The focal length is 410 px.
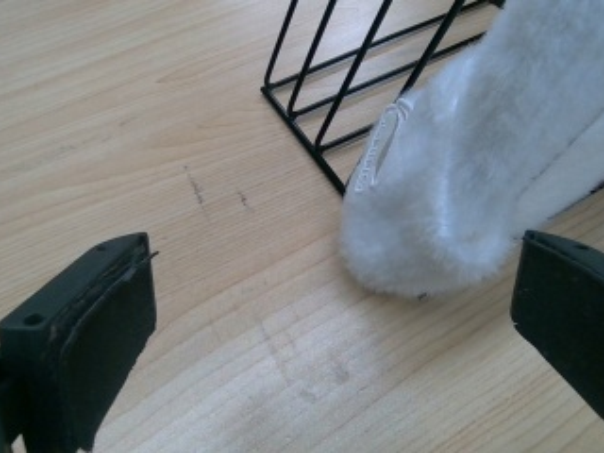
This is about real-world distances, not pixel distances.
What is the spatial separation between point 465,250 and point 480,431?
3.21 inches

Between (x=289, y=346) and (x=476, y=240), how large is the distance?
0.092 meters

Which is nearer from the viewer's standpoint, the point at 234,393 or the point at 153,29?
the point at 234,393

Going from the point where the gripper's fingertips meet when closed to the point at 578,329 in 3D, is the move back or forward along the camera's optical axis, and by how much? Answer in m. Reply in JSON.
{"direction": "back", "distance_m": 0.035}

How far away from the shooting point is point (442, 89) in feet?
0.419

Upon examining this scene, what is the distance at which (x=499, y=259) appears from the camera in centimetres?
12.9

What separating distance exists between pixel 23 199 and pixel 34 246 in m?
0.035

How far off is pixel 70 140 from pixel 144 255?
0.660 feet

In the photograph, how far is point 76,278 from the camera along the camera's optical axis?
0.070m

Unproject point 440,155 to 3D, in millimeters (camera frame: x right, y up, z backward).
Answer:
(42, 22, -126)

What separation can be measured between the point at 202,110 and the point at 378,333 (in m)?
0.171

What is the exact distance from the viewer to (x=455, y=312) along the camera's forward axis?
0.183 metres

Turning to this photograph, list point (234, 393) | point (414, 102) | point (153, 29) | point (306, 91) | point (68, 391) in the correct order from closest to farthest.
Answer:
point (68, 391) < point (414, 102) < point (234, 393) < point (306, 91) < point (153, 29)

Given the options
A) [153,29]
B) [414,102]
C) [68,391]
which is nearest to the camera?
[68,391]

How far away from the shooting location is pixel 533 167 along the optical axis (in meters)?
0.129

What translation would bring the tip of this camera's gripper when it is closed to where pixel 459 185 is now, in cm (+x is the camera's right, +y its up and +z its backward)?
(4.1, 2.0, -1.1)

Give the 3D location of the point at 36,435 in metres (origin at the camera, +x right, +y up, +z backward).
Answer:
(-0.040, -0.031, -0.060)

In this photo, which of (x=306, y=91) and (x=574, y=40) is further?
(x=306, y=91)

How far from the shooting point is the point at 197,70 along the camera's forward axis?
0.276 m

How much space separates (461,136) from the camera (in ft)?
0.406

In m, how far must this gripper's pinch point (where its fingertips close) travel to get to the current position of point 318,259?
0.086

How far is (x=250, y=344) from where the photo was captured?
179 millimetres

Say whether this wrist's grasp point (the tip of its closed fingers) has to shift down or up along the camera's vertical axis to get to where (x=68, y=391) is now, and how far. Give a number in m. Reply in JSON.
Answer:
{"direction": "down", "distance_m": 0.018}

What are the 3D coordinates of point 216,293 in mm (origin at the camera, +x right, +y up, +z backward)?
(-40, -32, -192)

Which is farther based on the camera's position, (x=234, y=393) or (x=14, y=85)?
(x=14, y=85)

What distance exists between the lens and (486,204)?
12.6 centimetres
